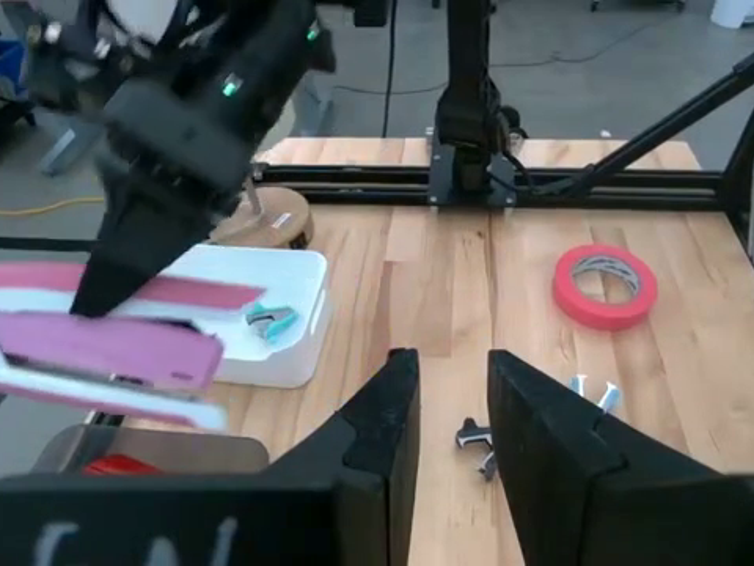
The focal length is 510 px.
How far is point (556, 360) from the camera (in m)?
0.56
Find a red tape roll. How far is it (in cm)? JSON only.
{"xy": [588, 258], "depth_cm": 63.9}
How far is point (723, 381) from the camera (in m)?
0.53
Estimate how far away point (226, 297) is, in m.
0.27
